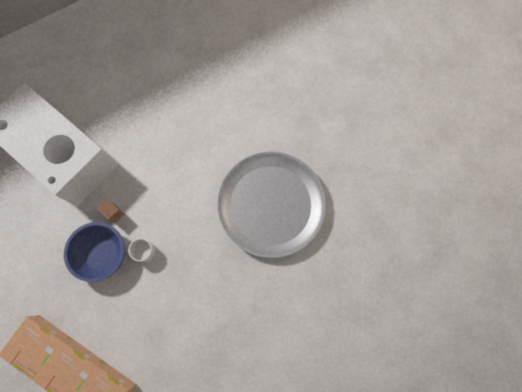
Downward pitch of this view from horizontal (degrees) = 76
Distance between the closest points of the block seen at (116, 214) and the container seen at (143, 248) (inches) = 1.9
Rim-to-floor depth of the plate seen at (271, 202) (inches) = 0.6
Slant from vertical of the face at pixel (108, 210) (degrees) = 90
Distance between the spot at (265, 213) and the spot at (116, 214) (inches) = 8.9
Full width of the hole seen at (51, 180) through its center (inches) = 0.5
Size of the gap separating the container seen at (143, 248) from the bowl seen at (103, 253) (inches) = 0.2
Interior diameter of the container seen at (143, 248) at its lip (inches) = 1.2
